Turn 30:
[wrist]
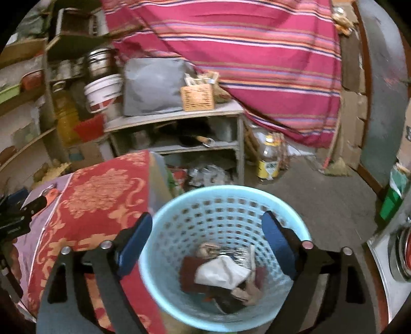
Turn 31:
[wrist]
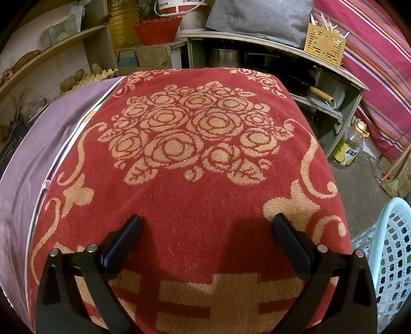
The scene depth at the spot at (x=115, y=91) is 0.247 m.
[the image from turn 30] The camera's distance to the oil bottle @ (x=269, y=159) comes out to 0.993 m.
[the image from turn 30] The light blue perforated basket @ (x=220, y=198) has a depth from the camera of 0.306 m.
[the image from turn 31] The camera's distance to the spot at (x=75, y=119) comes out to 0.205 m.
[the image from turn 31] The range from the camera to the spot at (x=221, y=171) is 0.136 m.
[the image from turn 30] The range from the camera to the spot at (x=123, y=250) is 0.068 m.
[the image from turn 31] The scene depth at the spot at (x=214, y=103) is 0.204 m.
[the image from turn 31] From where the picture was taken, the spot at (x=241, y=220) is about 0.109 m away.
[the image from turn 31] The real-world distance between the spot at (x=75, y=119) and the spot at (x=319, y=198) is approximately 0.370 m.
